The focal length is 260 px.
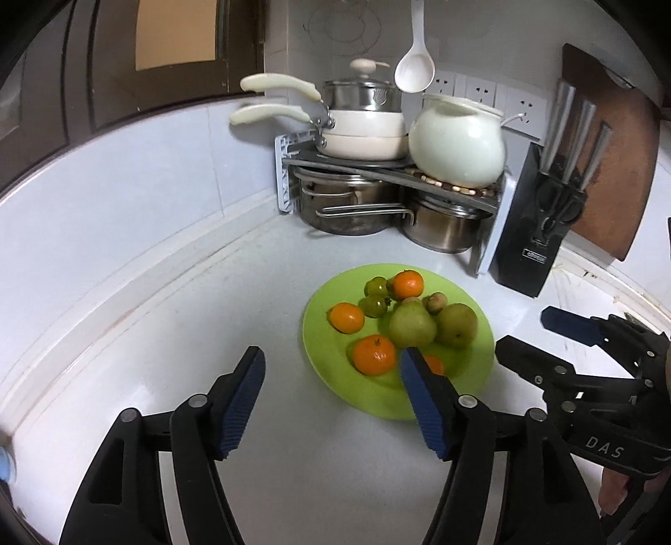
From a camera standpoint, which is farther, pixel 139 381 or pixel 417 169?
pixel 417 169

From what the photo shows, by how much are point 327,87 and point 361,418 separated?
0.473 metres

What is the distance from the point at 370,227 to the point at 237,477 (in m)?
0.421

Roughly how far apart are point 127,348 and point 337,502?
0.999 ft

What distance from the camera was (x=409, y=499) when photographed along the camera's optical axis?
150 mm

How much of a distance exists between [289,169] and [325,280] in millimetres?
243

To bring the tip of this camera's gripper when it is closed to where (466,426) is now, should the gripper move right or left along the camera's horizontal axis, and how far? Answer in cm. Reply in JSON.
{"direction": "right", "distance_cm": 4.2}

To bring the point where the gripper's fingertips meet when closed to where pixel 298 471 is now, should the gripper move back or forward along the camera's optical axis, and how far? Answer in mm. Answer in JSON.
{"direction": "forward", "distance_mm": 42}

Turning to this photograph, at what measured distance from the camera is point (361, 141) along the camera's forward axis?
36.1 centimetres

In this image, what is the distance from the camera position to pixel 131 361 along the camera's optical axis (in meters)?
0.238

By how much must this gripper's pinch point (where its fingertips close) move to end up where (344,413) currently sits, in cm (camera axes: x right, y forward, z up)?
(1.1, 8.6, -8.4)

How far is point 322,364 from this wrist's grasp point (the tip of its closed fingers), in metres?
0.115

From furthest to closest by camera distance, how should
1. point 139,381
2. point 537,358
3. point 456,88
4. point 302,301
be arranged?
point 456,88 → point 302,301 → point 139,381 → point 537,358

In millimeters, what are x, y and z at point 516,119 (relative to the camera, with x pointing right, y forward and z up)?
(355, 325, 319)

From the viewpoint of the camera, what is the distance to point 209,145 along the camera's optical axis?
1.082ft

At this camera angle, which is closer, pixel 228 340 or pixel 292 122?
pixel 228 340

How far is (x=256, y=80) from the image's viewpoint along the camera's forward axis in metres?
0.277

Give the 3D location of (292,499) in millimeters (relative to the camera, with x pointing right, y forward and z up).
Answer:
(-32, 152, -173)

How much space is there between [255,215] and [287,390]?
0.346m

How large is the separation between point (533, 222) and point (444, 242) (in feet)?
0.530

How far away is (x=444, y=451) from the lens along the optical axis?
0.060 meters

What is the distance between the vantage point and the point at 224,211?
41.5 centimetres

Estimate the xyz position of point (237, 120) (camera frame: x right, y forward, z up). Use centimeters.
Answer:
(-14.7, 32.2, 25.6)

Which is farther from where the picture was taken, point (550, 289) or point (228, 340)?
point (550, 289)

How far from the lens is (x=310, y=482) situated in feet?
0.542

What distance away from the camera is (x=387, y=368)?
229 mm

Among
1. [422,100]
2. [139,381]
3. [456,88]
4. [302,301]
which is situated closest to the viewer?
[139,381]
